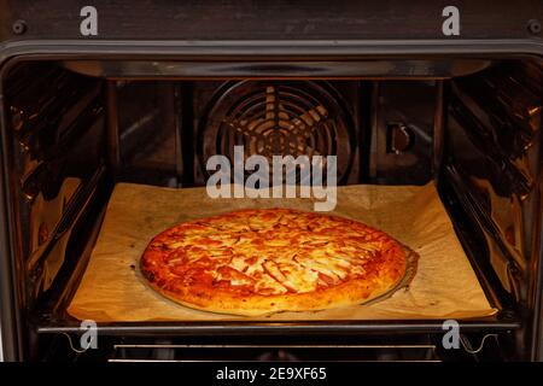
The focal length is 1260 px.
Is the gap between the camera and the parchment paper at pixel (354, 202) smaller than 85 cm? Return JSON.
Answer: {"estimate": false}
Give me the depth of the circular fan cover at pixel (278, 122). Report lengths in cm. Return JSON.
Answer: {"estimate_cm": 150}
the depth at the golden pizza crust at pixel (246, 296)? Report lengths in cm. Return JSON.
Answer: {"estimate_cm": 129}
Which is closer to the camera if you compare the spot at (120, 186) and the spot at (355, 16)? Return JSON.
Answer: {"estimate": "spot at (355, 16)"}
